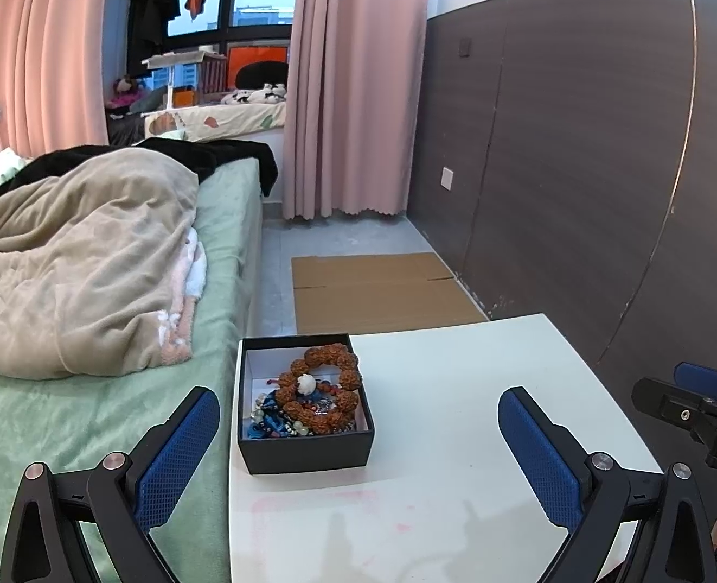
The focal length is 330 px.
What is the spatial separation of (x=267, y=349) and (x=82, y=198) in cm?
52.9

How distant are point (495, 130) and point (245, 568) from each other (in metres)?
1.271

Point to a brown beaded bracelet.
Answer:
[325,387]

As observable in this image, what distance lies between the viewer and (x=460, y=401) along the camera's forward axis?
329 mm

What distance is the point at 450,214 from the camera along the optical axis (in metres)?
1.398

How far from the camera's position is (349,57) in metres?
1.298

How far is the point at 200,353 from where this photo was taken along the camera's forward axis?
1.201 ft

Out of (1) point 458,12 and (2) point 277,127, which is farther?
(2) point 277,127

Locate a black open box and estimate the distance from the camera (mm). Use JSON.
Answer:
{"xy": [300, 449], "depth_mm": 230}

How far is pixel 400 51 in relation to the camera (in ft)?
4.244

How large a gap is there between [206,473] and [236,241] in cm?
47.8

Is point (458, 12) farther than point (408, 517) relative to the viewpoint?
Yes

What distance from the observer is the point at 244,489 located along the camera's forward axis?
0.231 meters

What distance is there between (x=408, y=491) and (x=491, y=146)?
114.5cm

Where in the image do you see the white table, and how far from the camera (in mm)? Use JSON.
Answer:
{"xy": [463, 403], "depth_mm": 328}

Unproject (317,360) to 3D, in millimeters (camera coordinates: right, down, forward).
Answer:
(-39, 66, 311)

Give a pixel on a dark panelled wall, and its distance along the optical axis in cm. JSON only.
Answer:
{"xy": [599, 159], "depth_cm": 61.5}

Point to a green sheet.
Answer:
(56,403)

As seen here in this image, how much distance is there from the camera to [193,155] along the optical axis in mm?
992

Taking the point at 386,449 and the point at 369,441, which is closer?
the point at 369,441

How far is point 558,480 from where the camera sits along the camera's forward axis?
0.203 feet

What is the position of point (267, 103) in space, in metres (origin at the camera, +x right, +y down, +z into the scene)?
(-0.458, -0.941, 1.445)

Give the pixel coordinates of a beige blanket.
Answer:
(56, 262)
